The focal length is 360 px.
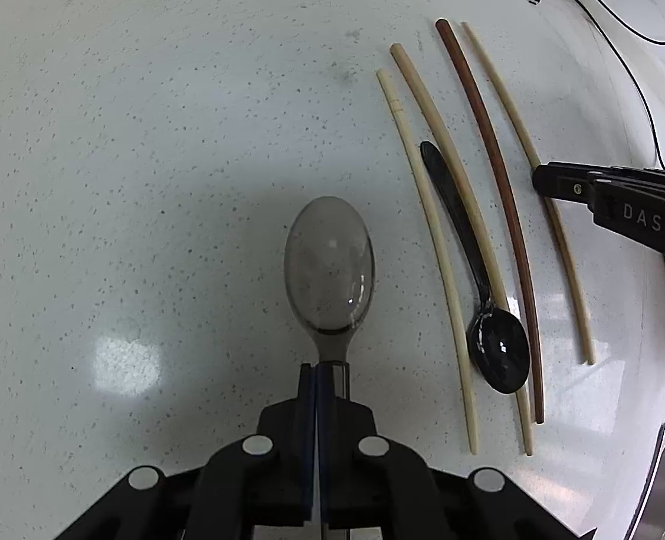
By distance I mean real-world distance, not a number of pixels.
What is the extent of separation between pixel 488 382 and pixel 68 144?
0.734ft

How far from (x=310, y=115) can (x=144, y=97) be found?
0.077 metres

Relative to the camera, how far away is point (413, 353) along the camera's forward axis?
0.160 m

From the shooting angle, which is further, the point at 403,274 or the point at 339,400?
the point at 403,274

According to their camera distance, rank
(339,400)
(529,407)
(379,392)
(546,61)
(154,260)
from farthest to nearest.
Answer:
(546,61) → (529,407) → (379,392) → (154,260) → (339,400)

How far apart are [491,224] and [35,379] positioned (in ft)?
0.763

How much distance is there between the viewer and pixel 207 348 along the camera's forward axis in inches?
5.25

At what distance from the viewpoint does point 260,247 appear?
14.4 centimetres

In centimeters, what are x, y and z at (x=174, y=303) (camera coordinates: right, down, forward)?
(-6.1, 1.3, 13.1)

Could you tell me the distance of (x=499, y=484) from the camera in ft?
0.204

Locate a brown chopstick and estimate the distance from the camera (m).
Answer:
[492,158], 0.186 m

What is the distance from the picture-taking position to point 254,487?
6.6 centimetres

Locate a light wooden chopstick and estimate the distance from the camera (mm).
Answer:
[521, 128], 194 mm

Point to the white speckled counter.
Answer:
[90, 158]

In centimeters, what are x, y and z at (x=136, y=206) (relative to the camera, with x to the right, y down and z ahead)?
(-7.9, -2.6, 13.0)

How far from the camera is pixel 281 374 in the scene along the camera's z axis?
5.56 inches

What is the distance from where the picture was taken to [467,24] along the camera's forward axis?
191 millimetres

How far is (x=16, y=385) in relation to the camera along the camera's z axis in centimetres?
10.3

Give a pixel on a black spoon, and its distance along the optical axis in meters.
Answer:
(497, 347), 0.159 meters

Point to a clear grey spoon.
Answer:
(330, 264)

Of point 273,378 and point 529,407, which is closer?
point 273,378

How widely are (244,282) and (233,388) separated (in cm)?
4.3
